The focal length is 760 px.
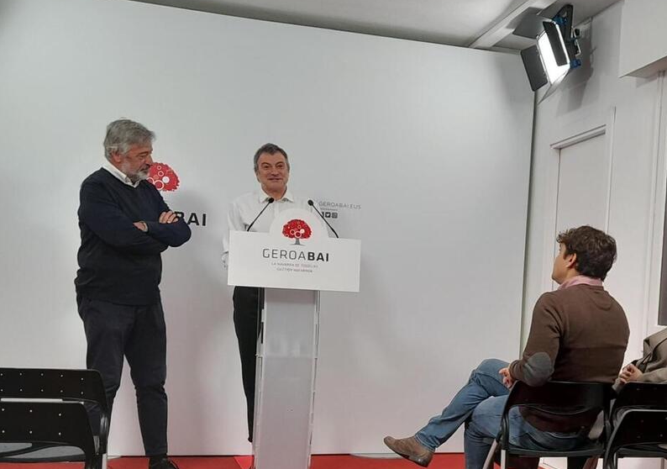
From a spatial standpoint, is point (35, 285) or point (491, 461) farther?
point (35, 285)

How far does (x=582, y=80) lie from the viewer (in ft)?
16.8

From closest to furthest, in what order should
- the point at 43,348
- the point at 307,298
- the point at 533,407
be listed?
the point at 533,407, the point at 307,298, the point at 43,348

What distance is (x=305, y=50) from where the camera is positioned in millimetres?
5216

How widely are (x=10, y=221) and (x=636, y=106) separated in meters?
3.84

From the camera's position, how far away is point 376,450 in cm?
520

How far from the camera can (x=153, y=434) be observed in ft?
13.4

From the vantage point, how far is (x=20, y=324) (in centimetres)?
469

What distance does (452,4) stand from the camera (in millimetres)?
5070

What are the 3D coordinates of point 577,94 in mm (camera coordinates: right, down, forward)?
(1654, -947, 5165)

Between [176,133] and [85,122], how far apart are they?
57cm

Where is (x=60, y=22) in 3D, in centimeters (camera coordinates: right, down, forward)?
(-170, -132, 480)

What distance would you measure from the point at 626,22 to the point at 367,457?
124 inches

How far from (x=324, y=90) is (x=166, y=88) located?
1.06 m

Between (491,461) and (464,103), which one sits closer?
(491,461)

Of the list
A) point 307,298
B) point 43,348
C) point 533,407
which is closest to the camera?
point 533,407

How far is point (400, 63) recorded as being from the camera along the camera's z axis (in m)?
5.39

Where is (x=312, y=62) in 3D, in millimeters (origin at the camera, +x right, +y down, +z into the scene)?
(-146, -1172, 5221)

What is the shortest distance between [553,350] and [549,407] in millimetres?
241

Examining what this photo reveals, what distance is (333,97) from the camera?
17.2ft

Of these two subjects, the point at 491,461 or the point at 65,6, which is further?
the point at 65,6

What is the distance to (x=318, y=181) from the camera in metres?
5.19

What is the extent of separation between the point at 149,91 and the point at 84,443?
10.7 feet
